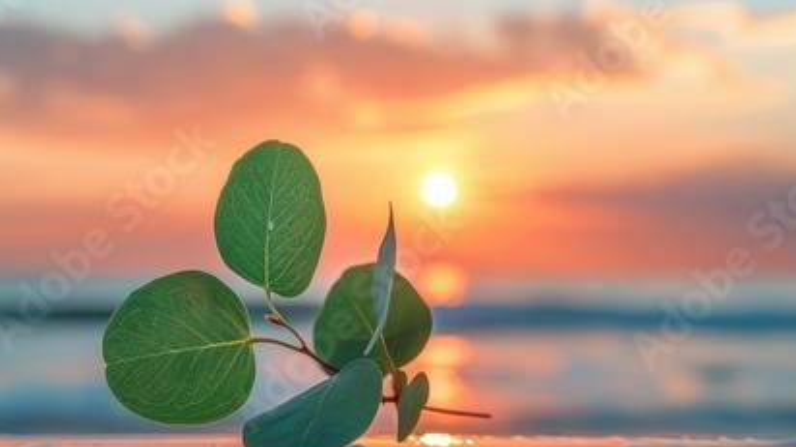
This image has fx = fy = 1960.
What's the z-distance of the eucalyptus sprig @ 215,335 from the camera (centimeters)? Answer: around 70.6 centimeters
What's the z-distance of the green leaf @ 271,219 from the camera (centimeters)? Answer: around 71.1 centimeters
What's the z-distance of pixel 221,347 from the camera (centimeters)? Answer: around 70.6 centimeters
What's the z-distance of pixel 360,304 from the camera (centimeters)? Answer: around 76.8 centimeters
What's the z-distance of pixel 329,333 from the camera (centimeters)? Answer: around 77.5 centimeters
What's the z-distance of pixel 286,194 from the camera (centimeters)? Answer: around 70.6 centimeters
